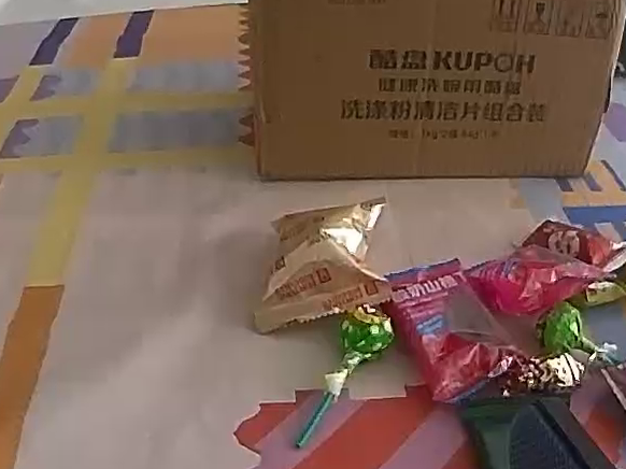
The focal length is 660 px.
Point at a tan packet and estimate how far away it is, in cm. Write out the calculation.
Position in the image: (318, 276)
Endpoints: (310, 211), (328, 316)
Apparent span = √((328 - 310)² + (316 - 211)²) = 107 px
Real span ≈ 5.4 cm
Distance from the camera = focal length · real span / apparent span = 660 · 5.4 / 107 = 33.3 cm
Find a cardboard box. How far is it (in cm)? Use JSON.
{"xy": [414, 43], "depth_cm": 35.5}
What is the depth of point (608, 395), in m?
0.269
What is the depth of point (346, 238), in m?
0.322
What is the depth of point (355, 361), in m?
0.288
